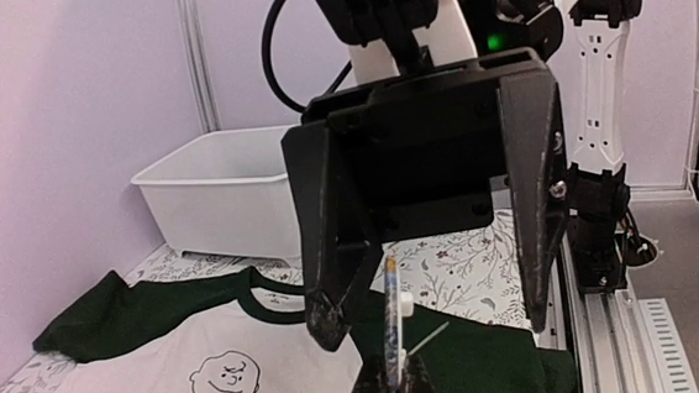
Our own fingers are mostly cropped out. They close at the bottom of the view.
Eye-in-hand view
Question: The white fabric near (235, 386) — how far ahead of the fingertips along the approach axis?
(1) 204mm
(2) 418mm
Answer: (1) 204mm

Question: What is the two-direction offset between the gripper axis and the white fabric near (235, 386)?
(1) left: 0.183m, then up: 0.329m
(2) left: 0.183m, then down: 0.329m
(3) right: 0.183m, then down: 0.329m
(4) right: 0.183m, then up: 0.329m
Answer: (2) left: 0.183m, then down: 0.329m

